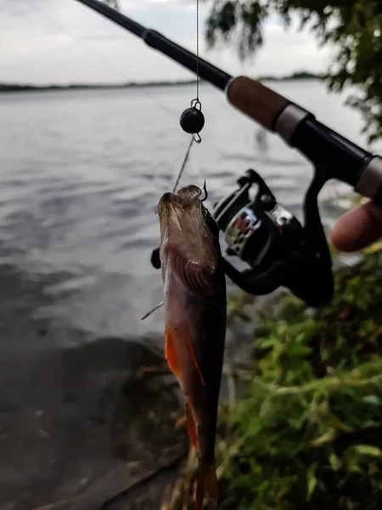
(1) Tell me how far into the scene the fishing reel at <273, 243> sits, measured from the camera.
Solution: Approx. 61.8 cm
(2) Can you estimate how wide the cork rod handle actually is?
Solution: Approx. 2.8 cm
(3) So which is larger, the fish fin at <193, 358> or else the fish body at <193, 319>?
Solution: The fish body
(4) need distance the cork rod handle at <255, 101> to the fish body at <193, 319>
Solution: Approx. 35.5 cm
